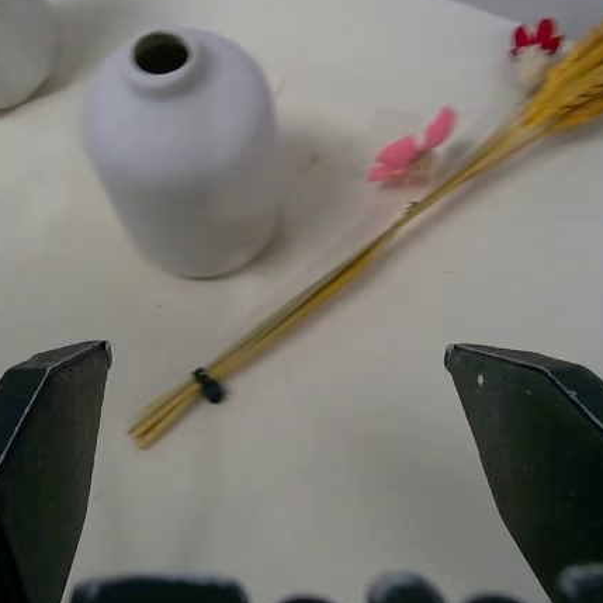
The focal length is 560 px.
Input: Let me know whether the tall vase @ 179,111 exceeds 4 inches in width.
Output: no
